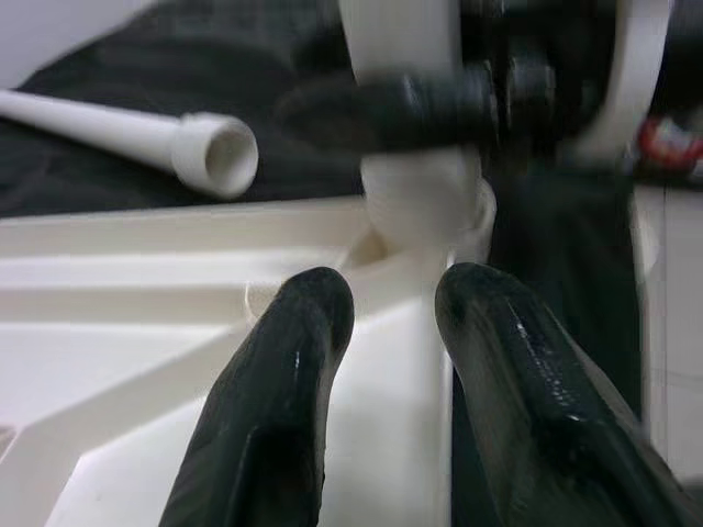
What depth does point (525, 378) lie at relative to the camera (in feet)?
0.199

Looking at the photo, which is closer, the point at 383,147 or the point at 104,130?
the point at 383,147

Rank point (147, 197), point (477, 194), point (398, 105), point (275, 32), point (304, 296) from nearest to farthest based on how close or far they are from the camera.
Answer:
point (304, 296)
point (398, 105)
point (477, 194)
point (147, 197)
point (275, 32)

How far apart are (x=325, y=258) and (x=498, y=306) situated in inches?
5.56

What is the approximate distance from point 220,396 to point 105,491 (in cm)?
13.1

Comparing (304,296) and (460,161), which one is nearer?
(304,296)

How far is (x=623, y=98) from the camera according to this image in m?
0.114

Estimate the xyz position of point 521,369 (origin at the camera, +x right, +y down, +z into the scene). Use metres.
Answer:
(0.023, 0.015, 0.062)

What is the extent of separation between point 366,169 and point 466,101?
53 millimetres

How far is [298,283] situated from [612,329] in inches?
5.75

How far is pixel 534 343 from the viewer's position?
2.53 inches

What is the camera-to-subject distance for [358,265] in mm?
191

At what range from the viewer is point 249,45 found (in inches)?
16.03

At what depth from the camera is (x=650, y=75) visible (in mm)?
109

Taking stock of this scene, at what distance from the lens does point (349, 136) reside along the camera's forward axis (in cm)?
13.2

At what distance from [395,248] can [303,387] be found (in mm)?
128

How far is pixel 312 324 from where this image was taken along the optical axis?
0.236 ft

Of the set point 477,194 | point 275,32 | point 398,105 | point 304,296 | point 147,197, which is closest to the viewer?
point 304,296

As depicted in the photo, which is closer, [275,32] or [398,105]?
[398,105]

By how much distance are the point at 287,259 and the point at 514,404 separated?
0.163 meters

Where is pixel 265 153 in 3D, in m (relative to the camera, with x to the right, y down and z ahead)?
(-0.059, -0.066, 0.279)

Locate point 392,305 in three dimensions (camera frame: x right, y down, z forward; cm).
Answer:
(1.3, 1.9, 17.8)

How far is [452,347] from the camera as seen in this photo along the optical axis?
9.3 cm
